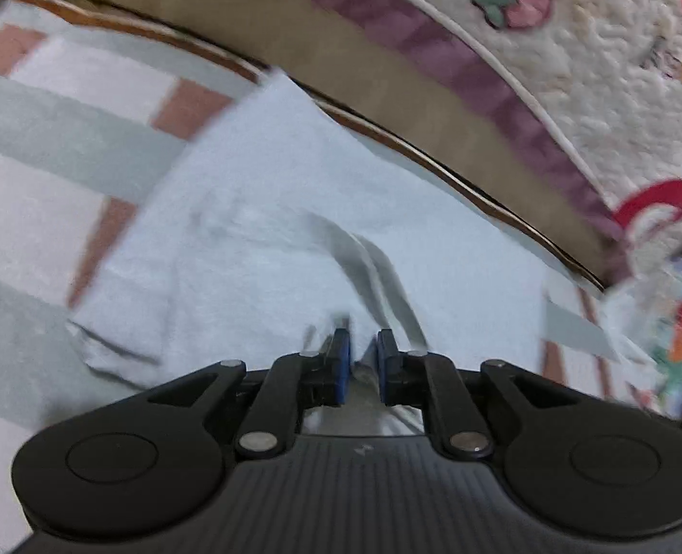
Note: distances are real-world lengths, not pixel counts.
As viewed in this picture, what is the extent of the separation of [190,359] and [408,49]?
0.296 meters

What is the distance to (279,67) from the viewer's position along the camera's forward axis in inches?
11.54

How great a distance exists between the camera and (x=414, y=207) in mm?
271

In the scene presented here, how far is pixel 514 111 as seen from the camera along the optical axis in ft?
1.000

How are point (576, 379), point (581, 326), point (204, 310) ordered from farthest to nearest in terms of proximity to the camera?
point (581, 326) → point (576, 379) → point (204, 310)

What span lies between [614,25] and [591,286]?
49.5 centimetres

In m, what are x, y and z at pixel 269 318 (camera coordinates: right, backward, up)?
(-0.034, -0.165, -0.020)

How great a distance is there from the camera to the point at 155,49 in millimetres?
224

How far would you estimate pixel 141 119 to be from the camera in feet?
0.645

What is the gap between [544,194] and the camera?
15.92 inches

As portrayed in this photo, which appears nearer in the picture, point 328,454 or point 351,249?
point 328,454

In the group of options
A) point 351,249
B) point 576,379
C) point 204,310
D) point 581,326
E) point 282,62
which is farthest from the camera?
point 581,326

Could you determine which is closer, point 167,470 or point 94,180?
point 167,470

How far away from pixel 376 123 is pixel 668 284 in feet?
2.107

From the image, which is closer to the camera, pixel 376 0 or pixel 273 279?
pixel 273 279

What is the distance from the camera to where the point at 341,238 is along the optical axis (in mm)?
200

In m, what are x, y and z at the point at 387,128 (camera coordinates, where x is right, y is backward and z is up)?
(0.048, -0.350, 0.156)

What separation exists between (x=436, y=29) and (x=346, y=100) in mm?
117

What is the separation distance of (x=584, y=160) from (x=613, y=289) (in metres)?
0.370

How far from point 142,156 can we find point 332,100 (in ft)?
0.679

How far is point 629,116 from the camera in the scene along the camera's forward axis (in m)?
0.279

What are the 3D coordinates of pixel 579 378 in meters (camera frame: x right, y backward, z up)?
(0.307, -0.377, -0.139)

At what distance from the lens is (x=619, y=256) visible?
44.8 centimetres
